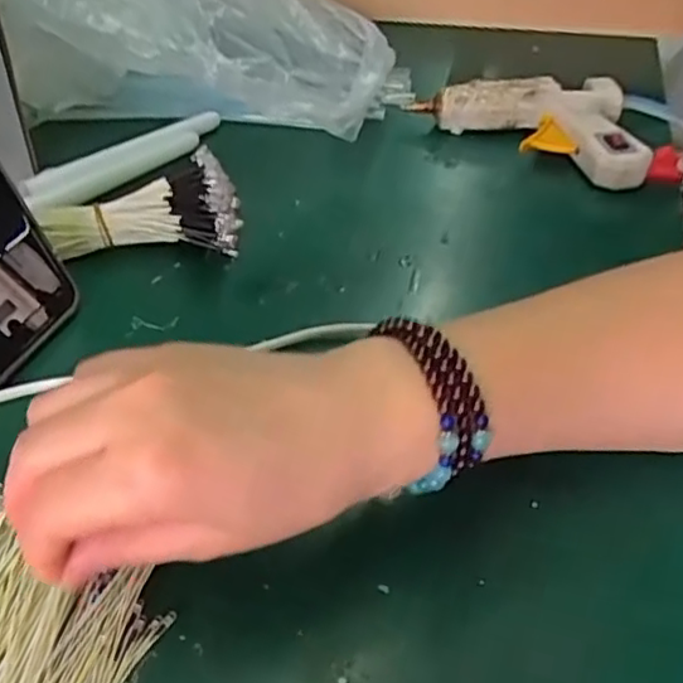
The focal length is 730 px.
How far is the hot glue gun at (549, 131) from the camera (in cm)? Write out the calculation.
Opposite edges: (441, 90), (682, 180)
Real size ≈ 17.2 cm
Apparent size = √((682 - 441)² + (180 - 90)²) = 257 px
Depth = focal length · real size / apparent size = 730 · 17.2 / 257 = 48.9 cm
